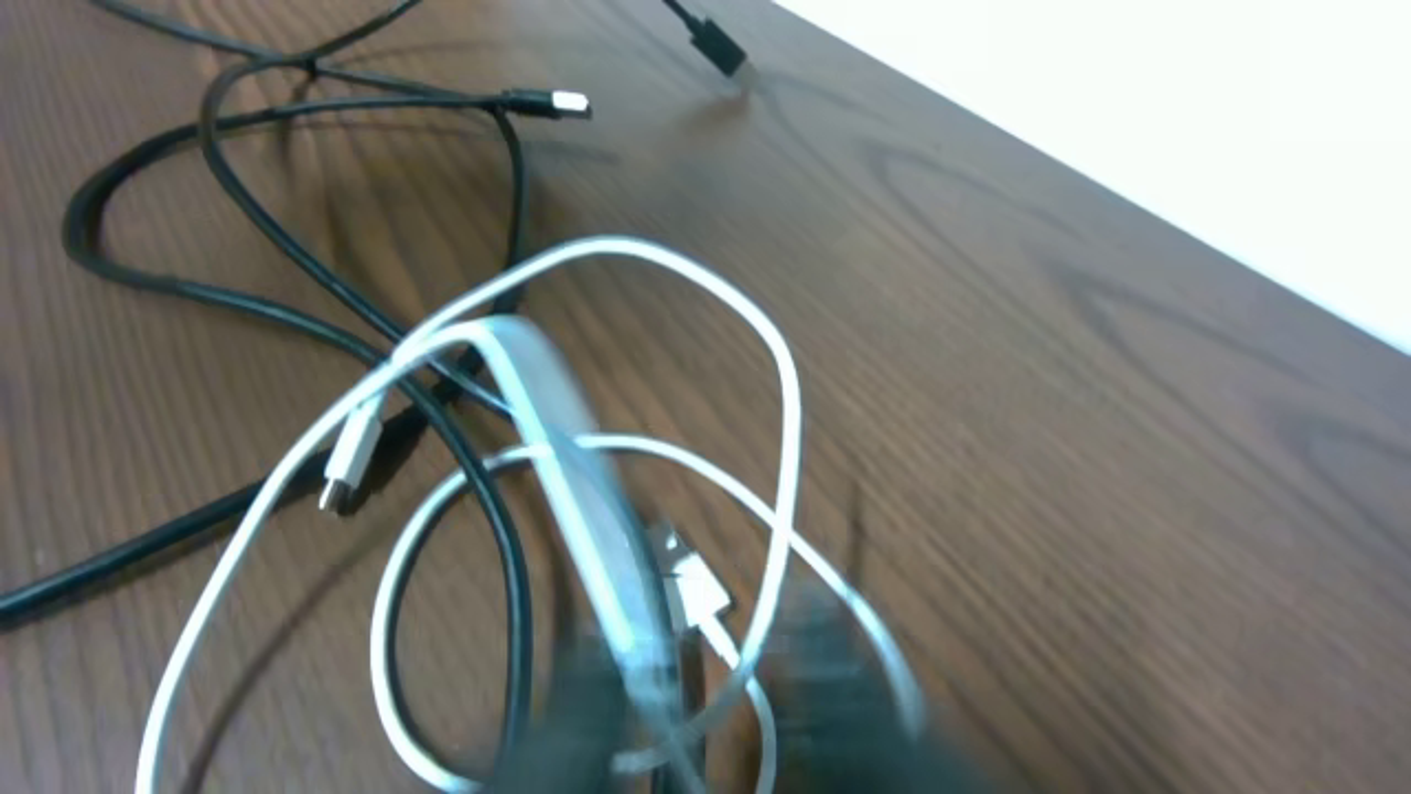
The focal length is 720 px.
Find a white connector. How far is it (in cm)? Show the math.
Pixel: (360, 433)
Edge pixels: (328, 509), (375, 397)
Apparent span = √((375 − 328)² + (509 − 397)²) = 121 px
Actual span ≈ 2.8 cm
Distance from the camera = focal length × actual span / apparent span = 720 × 2.8 / 121 = 16.7 cm
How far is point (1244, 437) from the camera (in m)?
0.242
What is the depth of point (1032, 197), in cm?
34.3
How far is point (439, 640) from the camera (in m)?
0.148
